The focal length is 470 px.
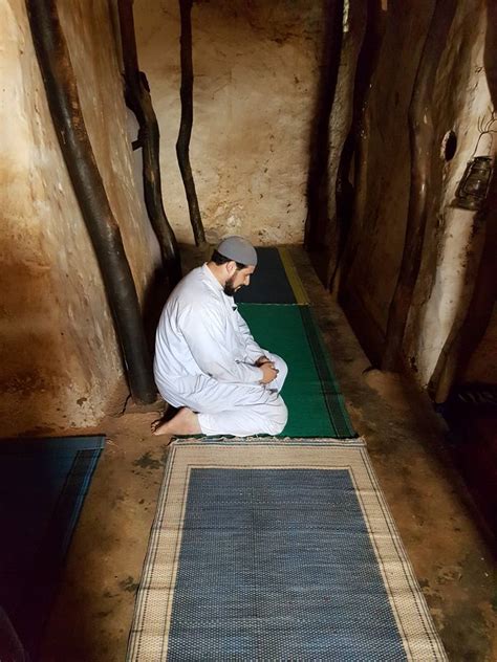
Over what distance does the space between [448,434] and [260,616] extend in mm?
1577

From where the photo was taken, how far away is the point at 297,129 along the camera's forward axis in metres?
5.61

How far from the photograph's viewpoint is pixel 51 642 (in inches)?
66.6

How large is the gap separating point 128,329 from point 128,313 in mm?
95

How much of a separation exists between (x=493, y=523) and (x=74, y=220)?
8.41ft

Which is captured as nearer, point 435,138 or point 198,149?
point 435,138

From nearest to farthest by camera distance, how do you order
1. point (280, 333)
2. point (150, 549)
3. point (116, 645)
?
point (116, 645) < point (150, 549) < point (280, 333)

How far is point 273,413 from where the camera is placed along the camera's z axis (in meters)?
2.66

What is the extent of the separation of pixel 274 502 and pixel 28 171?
189 cm

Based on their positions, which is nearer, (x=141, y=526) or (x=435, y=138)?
(x=141, y=526)

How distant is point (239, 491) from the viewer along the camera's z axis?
2287 millimetres

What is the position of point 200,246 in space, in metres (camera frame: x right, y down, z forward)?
(-0.59, -1.05, 5.77)

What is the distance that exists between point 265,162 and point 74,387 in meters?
4.16

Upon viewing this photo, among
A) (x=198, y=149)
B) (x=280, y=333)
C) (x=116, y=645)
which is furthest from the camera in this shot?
(x=198, y=149)

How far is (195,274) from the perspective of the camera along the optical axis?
247 cm

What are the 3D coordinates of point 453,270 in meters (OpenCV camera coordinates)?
(1.19, -0.35, 2.72)

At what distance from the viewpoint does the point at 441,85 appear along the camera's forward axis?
268 cm

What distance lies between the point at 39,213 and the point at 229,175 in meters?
3.97

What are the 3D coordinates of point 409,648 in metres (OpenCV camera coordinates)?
(0.57, 1.14, 1.67)

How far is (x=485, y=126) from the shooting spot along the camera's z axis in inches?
94.9

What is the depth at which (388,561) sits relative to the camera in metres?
1.98

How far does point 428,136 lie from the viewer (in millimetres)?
2658

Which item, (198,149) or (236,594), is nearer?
(236,594)
